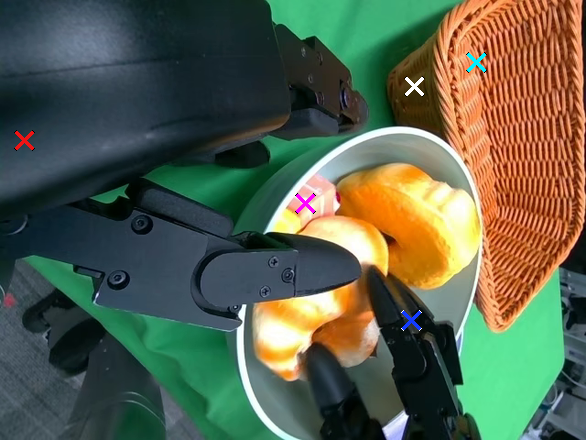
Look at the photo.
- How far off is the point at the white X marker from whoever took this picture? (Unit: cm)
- I'd say 28.3cm.
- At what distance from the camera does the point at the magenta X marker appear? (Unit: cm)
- Roughly 20.1cm from the viewpoint.
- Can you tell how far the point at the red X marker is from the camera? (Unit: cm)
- It's roughly 4.7cm from the lens.
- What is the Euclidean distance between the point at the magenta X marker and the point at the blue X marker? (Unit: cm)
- Approximately 9.2cm.
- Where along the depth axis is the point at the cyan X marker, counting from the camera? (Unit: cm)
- Depth: 37.5cm.
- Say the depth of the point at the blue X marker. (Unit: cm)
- About 21.0cm.
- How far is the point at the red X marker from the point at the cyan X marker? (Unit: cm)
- I'd say 42.6cm.
